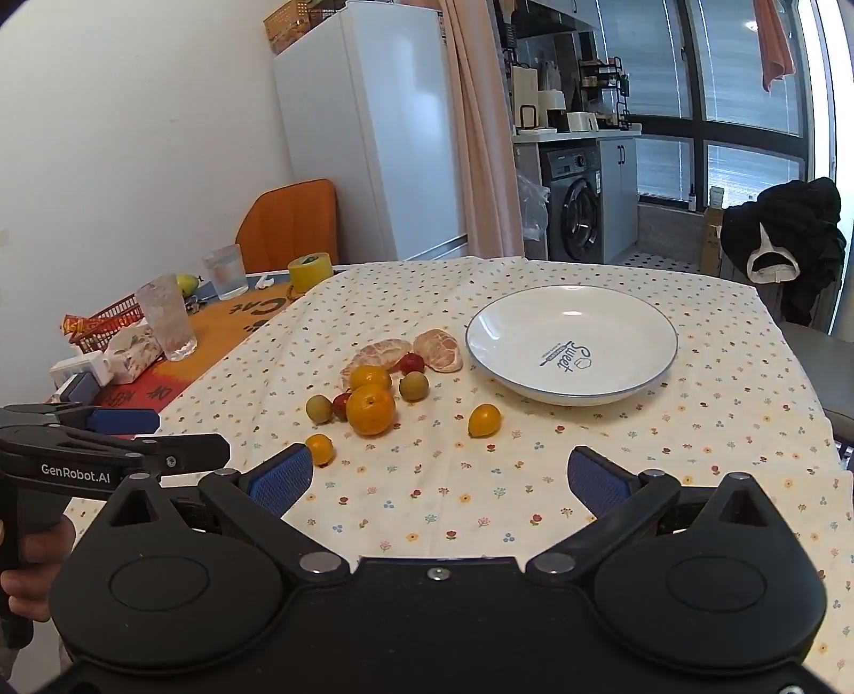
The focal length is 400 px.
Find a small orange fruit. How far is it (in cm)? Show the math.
Pixel: (366, 374)
Opposite edges: (349, 378), (389, 375)
Apparent size = √((389 - 349)² + (378 - 375)²) = 40 px
True size ≈ 3.8 cm
Distance = focal length · true size / apparent size = 400 · 3.8 / 40 = 38.0 cm
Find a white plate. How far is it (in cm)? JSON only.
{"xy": [559, 345], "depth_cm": 40.6}
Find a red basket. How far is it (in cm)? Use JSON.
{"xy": [126, 312], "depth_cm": 58.4}
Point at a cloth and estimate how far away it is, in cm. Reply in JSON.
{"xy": [419, 490], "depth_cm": 28.0}
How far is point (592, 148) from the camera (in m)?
1.819
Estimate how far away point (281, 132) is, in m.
1.279
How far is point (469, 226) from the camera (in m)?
1.370
